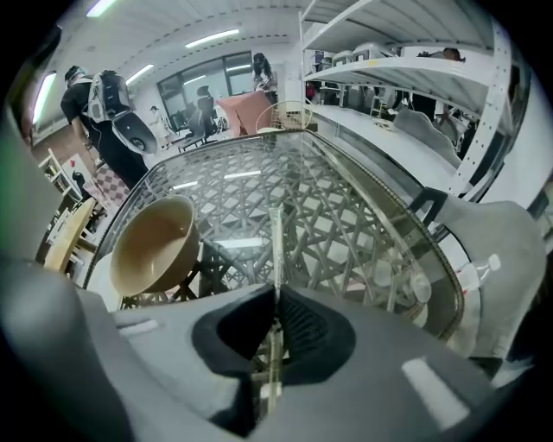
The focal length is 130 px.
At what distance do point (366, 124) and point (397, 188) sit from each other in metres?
0.642

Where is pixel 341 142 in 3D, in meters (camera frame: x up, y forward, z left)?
(1.076, 1.565, -0.877)

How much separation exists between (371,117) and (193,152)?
1490 millimetres

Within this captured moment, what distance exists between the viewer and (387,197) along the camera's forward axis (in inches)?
7.25

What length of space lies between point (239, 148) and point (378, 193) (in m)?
0.365

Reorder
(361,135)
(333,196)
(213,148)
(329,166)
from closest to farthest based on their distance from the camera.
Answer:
(333,196), (329,166), (213,148), (361,135)

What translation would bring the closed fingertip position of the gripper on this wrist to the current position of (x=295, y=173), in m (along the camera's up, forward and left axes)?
(0.144, 0.140, -0.040)

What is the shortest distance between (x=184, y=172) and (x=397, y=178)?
1.524 m

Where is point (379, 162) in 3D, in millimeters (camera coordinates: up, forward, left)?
(600, 1105, -1061)

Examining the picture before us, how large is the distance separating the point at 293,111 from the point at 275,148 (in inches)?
177.32

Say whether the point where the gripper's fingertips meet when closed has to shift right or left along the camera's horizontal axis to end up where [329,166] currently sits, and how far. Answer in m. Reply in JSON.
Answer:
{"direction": "right", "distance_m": 0.115}

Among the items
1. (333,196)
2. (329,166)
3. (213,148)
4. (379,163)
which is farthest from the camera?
(379,163)

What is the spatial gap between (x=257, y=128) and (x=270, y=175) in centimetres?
144.0

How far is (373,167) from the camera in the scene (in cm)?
113.9

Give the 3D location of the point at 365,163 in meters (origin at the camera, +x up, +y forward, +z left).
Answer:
(0.609, 1.199, -0.934)

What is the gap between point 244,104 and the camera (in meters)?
1.052

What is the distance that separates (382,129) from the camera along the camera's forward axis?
0.631 meters

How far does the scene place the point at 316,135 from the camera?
0.364 m

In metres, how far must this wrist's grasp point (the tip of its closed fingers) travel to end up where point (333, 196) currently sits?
0.163

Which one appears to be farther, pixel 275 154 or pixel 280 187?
pixel 275 154

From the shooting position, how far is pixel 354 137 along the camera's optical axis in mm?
1411

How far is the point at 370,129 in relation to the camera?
63.9 cm

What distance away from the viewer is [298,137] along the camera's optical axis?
1.183 ft

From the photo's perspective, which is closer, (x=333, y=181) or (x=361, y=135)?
(x=333, y=181)

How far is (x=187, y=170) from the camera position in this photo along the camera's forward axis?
0.999 ft
